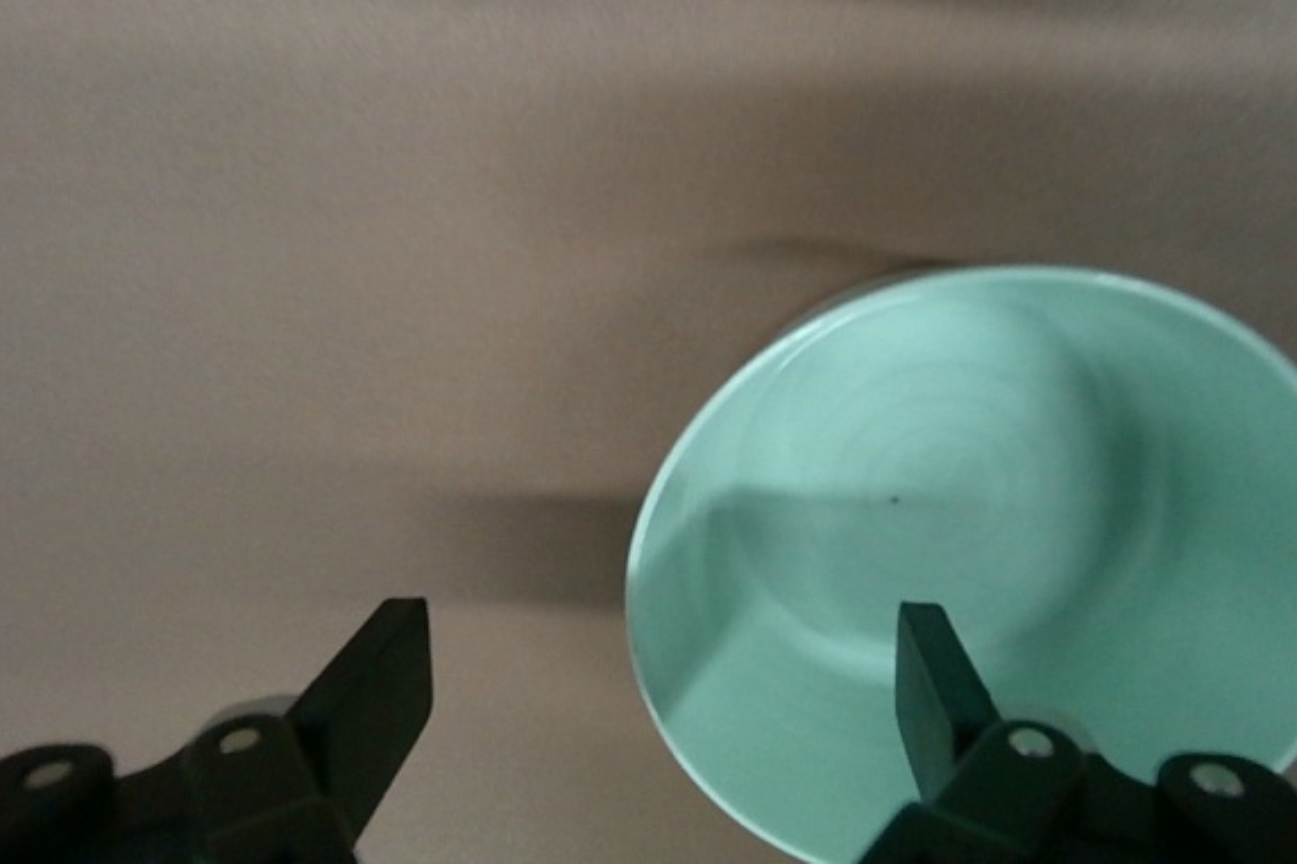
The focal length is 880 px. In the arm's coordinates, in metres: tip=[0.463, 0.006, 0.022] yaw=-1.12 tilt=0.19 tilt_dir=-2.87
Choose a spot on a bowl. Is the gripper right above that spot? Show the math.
Bowl: at (1005, 502)
Going straight down, the gripper lands at: (661, 661)
Offset right in the image ≈ 0.070 m
Offset up in the image ≈ 0.018 m
Image right, in the arm's axes = (cos(yaw), sin(yaw)) = (cos(-1.12), sin(-1.12)) = (0.436, -0.900)
Image up, in the arm's axes = (-sin(yaw), cos(yaw)) = (0.900, 0.436)
Move = offset right × image right + offset up × image up = 0.070 × (0.436, -0.900) + 0.018 × (0.900, 0.436) = (0.047, -0.055) m
New position = tip + move = (0.463, 0.006) + (0.047, -0.055) = (0.510, -0.049) m
Length of the move = √(0.047² + (-0.055)²) = 0.072 m
Lined up (within 0.02 m)? 0.072 ≥ 0.02, so no
